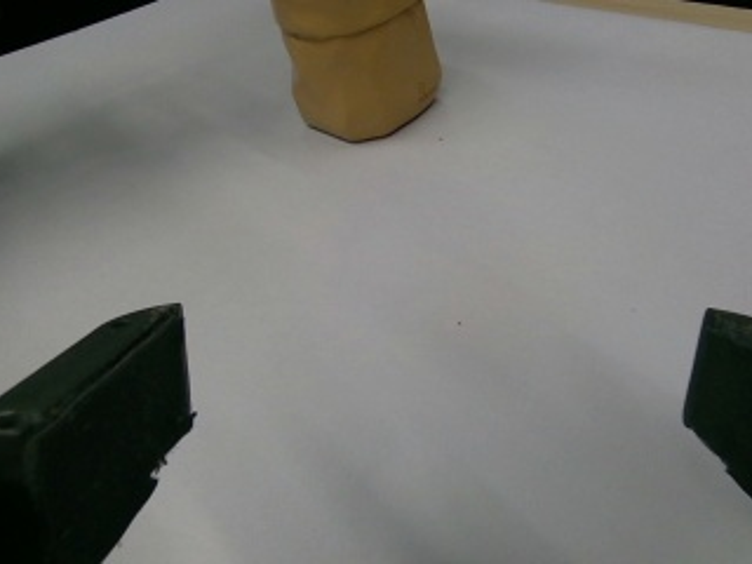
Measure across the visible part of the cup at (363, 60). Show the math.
Real size ≈ 7.8 cm
Edges: (291, 77), (433, 44)
Size in pixels = √((433 - 291)² + (77 - 44)²) = 146 px
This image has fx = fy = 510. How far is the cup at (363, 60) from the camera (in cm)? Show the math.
Depth = focal length × real size / size in pixels = 510 × 7.8 / 146 = 27.2 cm
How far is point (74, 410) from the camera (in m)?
0.060
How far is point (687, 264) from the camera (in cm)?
18.9
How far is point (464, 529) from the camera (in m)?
0.138
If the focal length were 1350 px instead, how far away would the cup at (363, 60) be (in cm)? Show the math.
Depth = focal length × real size / size in pixels = 1350 × 7.8 / 146 = 72.1 cm
